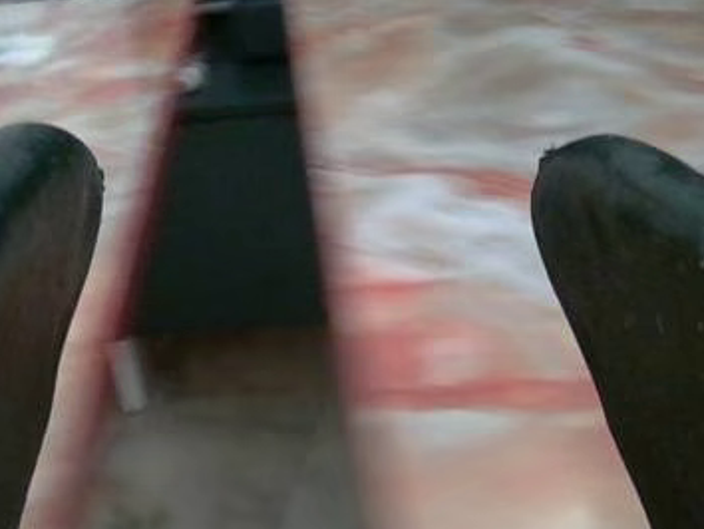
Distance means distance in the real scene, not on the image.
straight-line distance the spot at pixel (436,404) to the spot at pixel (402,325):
42 mm
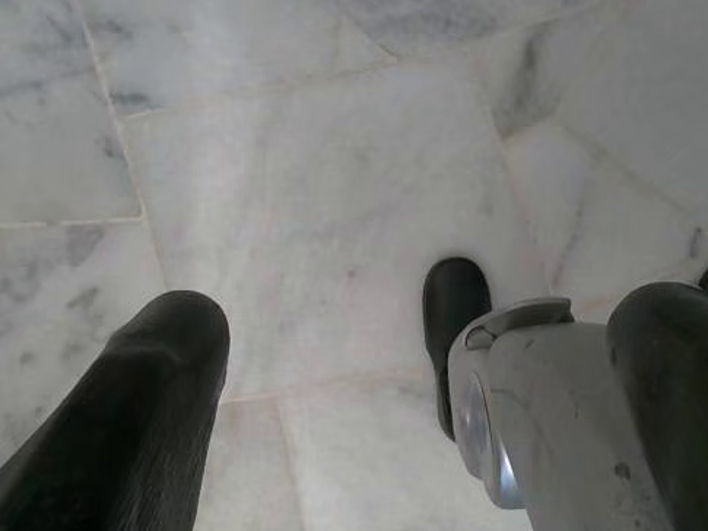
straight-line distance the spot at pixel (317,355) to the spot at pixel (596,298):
287 mm
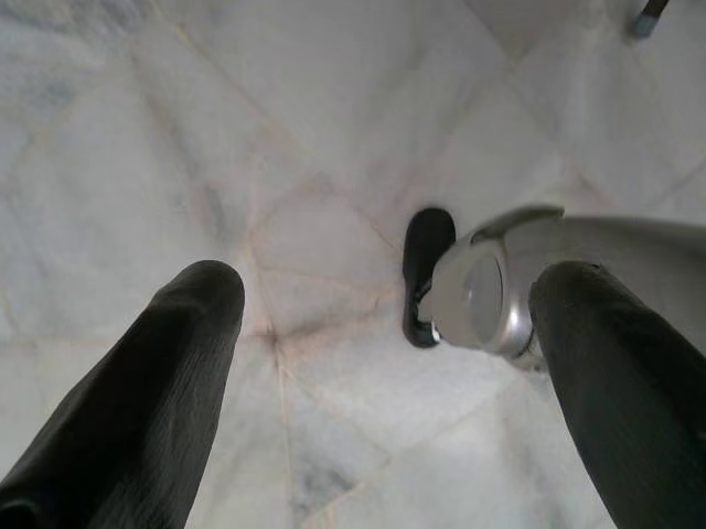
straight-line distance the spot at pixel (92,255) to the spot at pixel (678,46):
821 mm
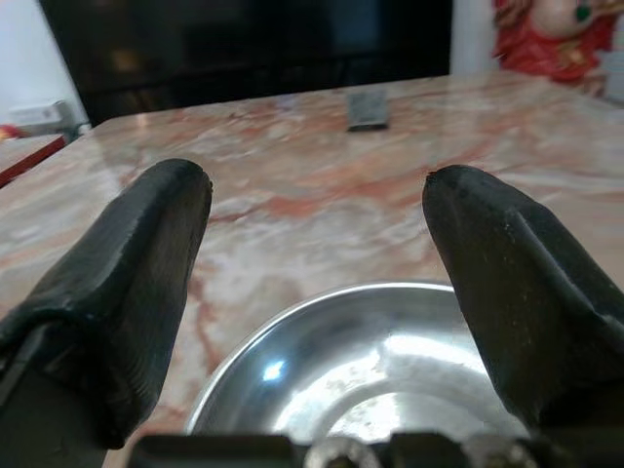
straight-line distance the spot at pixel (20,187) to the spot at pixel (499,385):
650 mm
